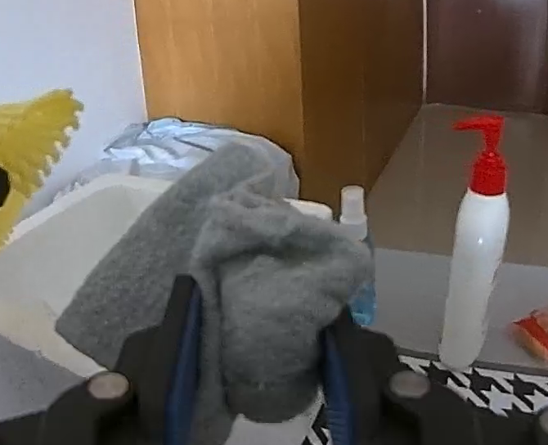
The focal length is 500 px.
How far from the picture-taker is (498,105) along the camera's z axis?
136.76 inches

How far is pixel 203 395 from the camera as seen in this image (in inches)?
4.23

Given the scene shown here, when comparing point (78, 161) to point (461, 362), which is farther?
point (78, 161)

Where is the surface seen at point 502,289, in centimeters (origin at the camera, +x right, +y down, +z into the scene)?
(22.7, 7.1, 46.1)

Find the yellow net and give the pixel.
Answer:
(11,170)

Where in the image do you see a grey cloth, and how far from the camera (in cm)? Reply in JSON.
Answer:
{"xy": [224, 260], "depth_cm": 11.2}

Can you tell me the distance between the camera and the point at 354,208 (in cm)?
39.3

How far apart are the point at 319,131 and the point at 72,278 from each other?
1.366 metres

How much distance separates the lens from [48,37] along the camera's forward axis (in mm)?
1220

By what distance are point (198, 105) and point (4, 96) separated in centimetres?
64.8

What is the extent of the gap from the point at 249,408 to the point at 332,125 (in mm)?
1673

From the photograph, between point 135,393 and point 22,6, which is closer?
point 135,393

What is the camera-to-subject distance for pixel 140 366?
0.085 m

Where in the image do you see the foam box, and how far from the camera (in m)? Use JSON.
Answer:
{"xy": [28, 285], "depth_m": 0.282}

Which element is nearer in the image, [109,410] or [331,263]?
[109,410]

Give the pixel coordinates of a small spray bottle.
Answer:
(351, 211)

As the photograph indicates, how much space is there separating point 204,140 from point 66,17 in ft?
1.842

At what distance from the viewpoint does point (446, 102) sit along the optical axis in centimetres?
364.8

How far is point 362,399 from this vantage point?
0.079 m

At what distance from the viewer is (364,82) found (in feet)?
6.688

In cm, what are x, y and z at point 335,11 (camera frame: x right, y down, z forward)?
(21.6, -71.6, 159.7)
